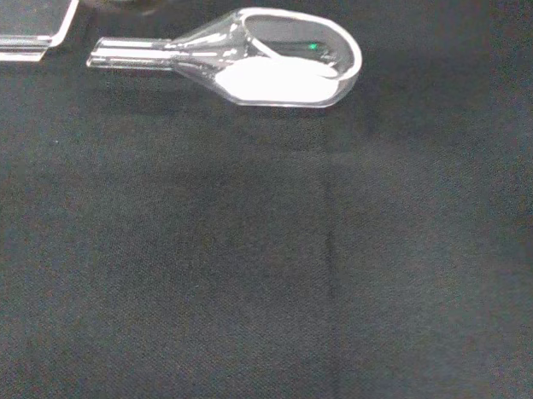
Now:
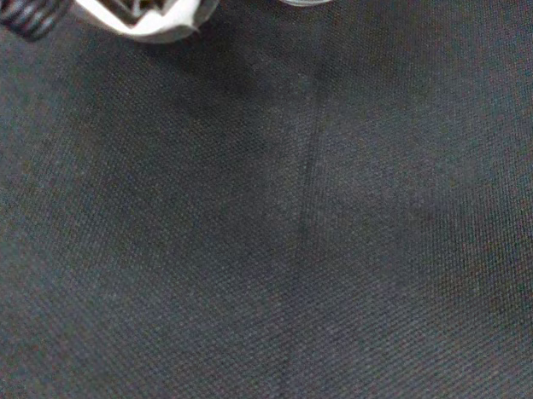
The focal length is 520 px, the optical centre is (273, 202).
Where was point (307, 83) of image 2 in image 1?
[319, 194]
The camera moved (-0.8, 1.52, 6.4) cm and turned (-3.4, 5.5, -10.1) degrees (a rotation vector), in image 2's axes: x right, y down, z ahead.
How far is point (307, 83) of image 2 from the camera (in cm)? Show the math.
Same point in image 1: (319, 194)
Lens distortion: small
Without the rotation = (319, 194) rotated by (3.4, -5.5, 10.1) degrees = (273, 167)
Disparity in y = 167 - 83 = 84 px
Pixels from centre = 167 - 202 = -35 px
Depth = (focal length * move down - pixels from centre * move ahead) / disparity = (520 * 1.52 - (-35) * 6.4) / 84 = (790.4 - (-224)) / 84 = 1014.4 / 84 = 12.1 cm
